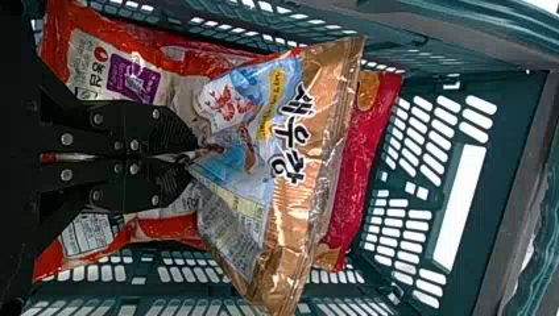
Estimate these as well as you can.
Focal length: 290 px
Question: Guess how far pixel (529, 45) is from the lens.
Answer: 137 millimeters

Question: From the camera's viewpoint, is pixel (512, 213) closer in than pixel (459, 129)? Yes or no?
Answer: yes

Question: Any idea how far pixel (512, 213) is from pixel (459, 129)?
Answer: 76 millimeters

